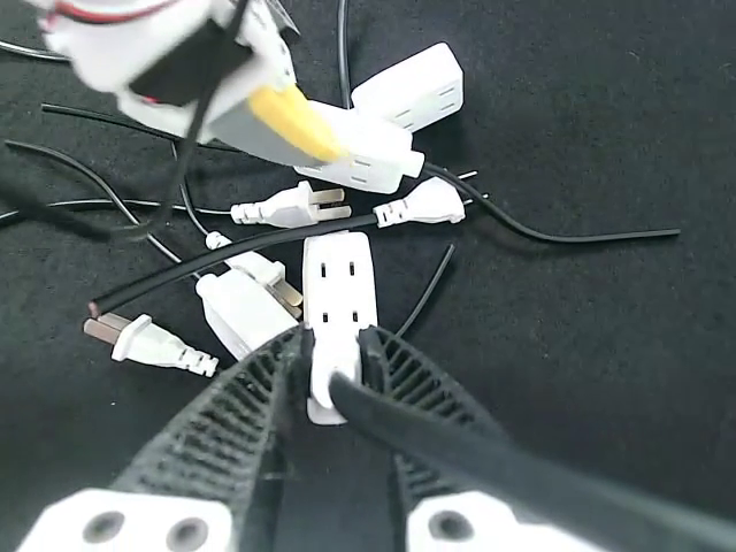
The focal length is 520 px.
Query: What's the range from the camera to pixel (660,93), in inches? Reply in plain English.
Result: From the look of it, pixel (660,93) is 10.6 inches from the camera.
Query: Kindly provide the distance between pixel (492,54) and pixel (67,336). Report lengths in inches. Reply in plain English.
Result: The Euclidean distance from pixel (492,54) to pixel (67,336) measures 9.6 inches.
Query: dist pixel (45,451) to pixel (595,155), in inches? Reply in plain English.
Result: The distance of pixel (45,451) from pixel (595,155) is about 10.8 inches.
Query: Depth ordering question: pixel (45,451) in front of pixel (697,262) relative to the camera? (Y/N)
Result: Y
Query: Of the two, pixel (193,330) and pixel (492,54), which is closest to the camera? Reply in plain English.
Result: Of pixel (193,330) and pixel (492,54), the camera is closer to pixel (193,330).
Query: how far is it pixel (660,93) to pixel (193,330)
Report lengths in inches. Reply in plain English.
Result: The vector from pixel (660,93) to pixel (193,330) has a length of 10.1 inches.
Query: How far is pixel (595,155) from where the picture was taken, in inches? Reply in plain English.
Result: Relative to the camera, pixel (595,155) sits at a depth of 10.1 inches.
